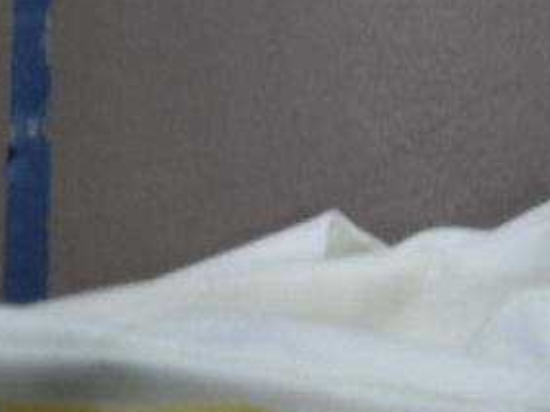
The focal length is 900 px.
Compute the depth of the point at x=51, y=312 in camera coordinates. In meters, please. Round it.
It's 0.19m away.

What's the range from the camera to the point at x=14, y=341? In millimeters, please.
The depth is 178mm.

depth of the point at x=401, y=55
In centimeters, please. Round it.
23cm.

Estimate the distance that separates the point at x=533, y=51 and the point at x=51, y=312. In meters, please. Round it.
I get 0.14m.

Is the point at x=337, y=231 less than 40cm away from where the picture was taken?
Yes

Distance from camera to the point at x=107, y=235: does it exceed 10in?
No

